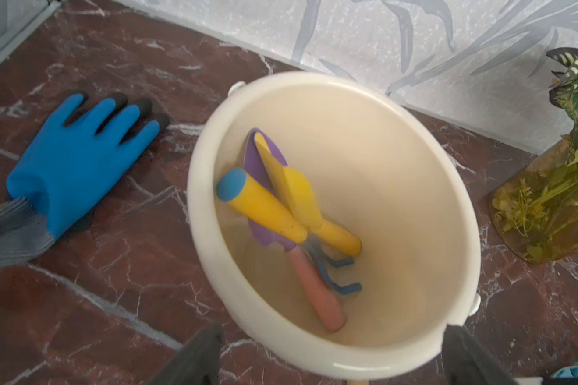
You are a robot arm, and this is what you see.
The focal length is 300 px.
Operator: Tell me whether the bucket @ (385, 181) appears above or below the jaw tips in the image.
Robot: Above
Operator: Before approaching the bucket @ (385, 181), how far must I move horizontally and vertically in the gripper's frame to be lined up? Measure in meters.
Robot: 0.060 meters right / 0.060 meters down
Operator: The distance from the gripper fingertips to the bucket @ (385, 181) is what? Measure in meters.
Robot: 0.234 meters
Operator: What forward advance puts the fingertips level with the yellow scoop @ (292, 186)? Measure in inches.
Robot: 5.0 inches
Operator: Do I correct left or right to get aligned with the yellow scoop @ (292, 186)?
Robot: Left
